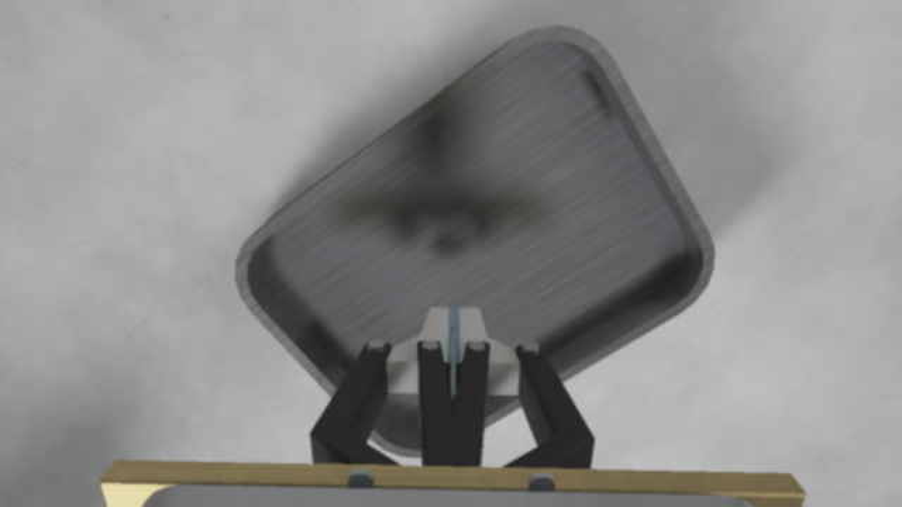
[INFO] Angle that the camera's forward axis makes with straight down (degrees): 20
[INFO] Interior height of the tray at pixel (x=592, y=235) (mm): 15
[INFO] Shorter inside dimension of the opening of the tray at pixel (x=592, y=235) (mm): 113
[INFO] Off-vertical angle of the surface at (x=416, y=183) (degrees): 90
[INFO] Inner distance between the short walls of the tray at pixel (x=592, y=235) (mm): 150
